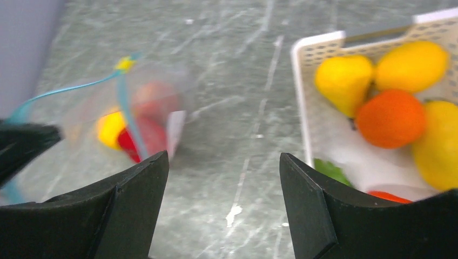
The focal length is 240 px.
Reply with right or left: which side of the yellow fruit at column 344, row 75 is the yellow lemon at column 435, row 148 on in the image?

right

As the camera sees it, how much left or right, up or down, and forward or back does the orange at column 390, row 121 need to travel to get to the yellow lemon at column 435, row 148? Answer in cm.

right by 5.5 / down by 3.2 / forward by 0.1

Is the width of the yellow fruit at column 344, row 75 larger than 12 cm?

nope

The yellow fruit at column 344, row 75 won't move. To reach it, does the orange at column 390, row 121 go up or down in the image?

up

